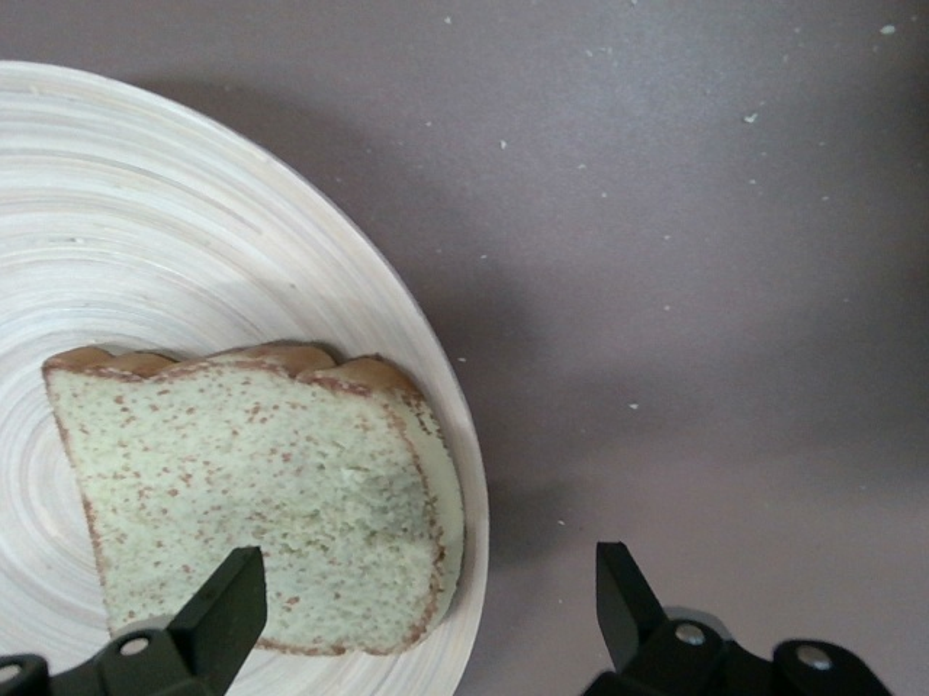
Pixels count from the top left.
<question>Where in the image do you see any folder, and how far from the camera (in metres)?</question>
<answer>not found</answer>
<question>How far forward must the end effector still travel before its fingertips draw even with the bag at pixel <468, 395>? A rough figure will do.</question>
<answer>can't see any bag</answer>
